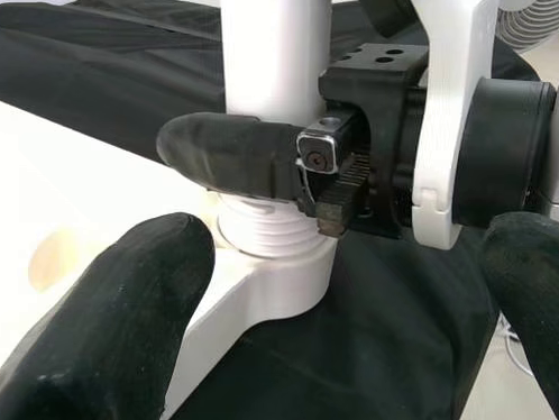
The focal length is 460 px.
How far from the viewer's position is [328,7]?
0.514ft

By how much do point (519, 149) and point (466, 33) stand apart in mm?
32

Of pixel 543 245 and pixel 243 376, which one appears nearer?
pixel 543 245

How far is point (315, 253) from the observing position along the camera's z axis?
8.50 inches

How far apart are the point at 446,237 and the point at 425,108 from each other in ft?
0.12

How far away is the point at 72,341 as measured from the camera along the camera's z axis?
6.0 centimetres

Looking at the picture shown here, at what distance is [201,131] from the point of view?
6.52 inches

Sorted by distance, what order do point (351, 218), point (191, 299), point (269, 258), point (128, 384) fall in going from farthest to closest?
1. point (269, 258)
2. point (351, 218)
3. point (191, 299)
4. point (128, 384)

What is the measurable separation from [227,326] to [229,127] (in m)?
0.09

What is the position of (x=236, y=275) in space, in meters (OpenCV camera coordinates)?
(-0.019, 0.029, 0.204)

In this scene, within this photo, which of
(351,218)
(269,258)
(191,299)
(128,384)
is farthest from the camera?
(269,258)

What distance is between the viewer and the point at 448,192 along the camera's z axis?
0.12 metres

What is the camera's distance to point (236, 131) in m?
0.16

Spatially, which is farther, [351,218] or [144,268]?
[351,218]

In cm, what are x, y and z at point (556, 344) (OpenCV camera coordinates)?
(4.5, 2.2, 7.1)

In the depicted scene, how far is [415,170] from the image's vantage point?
12.4 cm

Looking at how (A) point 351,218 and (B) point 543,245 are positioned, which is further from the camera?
(A) point 351,218

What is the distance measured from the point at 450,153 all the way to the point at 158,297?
0.08 metres

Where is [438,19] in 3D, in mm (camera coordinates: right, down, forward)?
(39, -47, 110)

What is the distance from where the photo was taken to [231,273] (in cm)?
20.6

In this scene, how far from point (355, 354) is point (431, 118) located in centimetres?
14.4

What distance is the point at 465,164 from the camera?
0.394 ft

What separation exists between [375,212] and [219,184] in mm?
59
